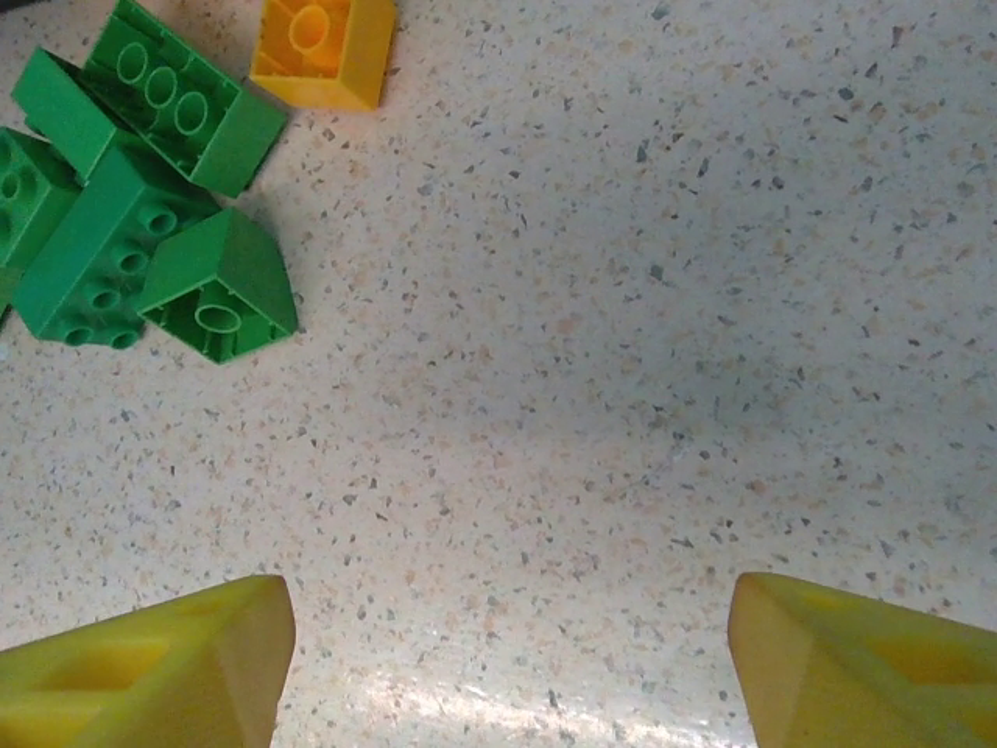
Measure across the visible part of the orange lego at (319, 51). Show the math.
Real size ≈ 3.7 cm
Endpoints: (256, 48), (386, 56)
Apparent size = √((386 − 256)² + (56 − 48)²) = 130 px
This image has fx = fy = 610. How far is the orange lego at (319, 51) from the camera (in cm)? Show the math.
Distance = focal length × real size ÷ apparent size = 610 × 3.7 ÷ 130 = 17.4 cm
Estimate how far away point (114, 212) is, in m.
0.178
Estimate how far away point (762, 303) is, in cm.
14.7
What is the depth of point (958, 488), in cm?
13.3
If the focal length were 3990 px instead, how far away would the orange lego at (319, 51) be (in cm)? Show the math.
Distance = focal length × real size ÷ apparent size = 3990 × 3.7 ÷ 130 = 113.6 cm
